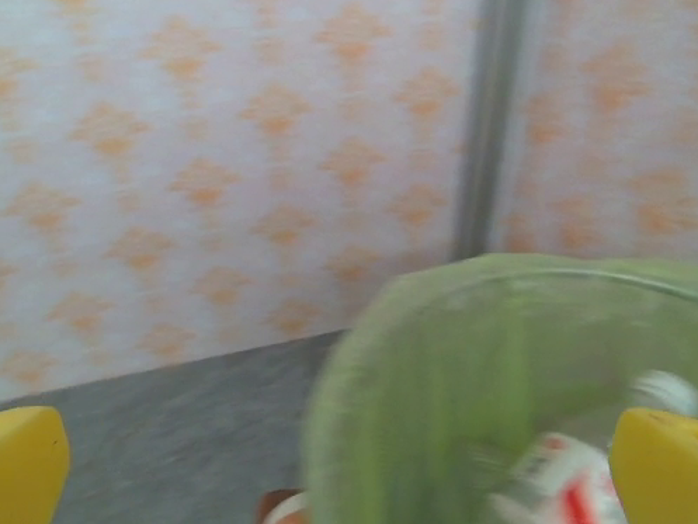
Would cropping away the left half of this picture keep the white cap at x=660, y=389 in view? yes
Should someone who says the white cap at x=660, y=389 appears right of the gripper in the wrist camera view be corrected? no
